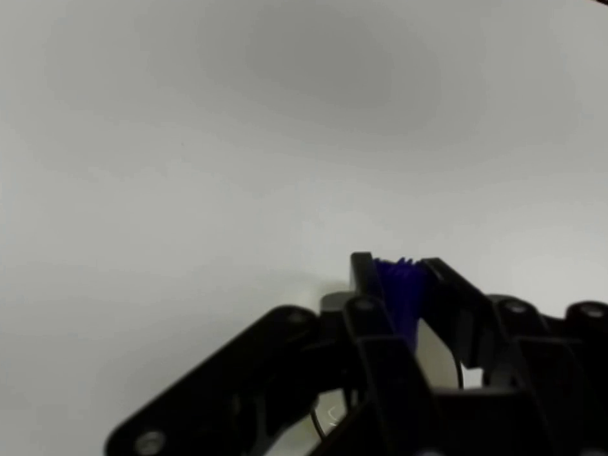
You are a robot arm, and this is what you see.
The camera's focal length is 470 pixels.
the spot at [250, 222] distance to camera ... 34.9 centimetres.
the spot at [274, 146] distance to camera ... 36.8 centimetres.
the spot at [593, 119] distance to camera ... 46.8 centimetres.
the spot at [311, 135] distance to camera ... 37.8 centimetres.
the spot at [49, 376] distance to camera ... 29.6 centimetres.
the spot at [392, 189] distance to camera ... 38.7 centimetres.
